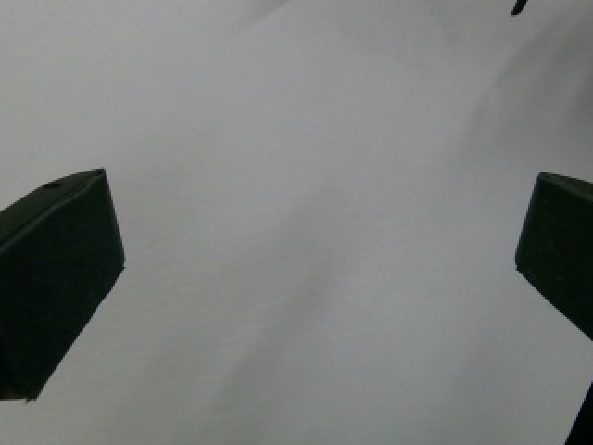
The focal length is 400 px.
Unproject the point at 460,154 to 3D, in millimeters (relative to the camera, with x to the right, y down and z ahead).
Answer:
(97, -40, 237)

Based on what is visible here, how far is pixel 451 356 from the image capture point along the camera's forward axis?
184 millimetres

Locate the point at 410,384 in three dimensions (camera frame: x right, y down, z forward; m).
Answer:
(0.051, 0.072, 0.178)

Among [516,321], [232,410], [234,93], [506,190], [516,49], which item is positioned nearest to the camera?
[232,410]

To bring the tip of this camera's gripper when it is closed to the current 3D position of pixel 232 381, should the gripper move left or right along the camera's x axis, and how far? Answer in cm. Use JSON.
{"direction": "left", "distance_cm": 3.2}

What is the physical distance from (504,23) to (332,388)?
0.285 metres

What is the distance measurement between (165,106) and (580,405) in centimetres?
26.2

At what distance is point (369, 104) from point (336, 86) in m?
0.025

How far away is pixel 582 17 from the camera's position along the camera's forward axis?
0.303 m

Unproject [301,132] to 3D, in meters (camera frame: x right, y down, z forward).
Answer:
(0.003, -0.053, 0.237)

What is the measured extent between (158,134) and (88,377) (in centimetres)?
13.2

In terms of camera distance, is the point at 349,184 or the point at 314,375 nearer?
the point at 314,375

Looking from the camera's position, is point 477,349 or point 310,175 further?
point 310,175

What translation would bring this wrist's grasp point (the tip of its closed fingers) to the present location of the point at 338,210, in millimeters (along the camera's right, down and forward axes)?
(17, -2, 107)

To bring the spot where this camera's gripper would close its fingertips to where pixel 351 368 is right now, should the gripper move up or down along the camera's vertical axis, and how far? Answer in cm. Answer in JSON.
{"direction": "down", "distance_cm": 7.0}

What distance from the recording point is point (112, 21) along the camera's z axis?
0.271 metres

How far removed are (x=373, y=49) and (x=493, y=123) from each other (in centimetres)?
9.3

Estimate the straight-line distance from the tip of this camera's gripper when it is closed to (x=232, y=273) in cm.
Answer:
10.0

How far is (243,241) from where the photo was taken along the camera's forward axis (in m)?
0.204

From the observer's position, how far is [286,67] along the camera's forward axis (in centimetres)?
26.0

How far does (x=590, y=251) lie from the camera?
0.076 m

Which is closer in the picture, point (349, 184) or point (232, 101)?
point (349, 184)

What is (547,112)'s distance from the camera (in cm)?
25.7

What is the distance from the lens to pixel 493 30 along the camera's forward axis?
29.0 cm

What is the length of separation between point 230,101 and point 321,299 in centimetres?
13.3

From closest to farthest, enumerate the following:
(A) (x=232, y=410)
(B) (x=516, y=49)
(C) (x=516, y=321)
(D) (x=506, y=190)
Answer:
(A) (x=232, y=410)
(C) (x=516, y=321)
(D) (x=506, y=190)
(B) (x=516, y=49)

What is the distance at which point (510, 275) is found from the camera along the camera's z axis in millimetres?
204
